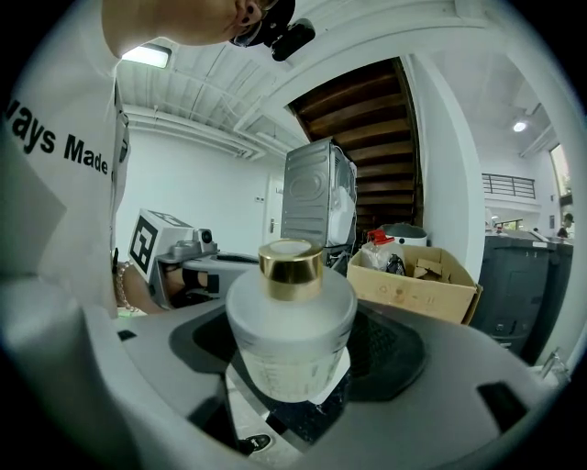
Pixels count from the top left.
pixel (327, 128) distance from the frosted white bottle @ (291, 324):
6.5 ft
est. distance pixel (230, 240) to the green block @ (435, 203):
not in this picture
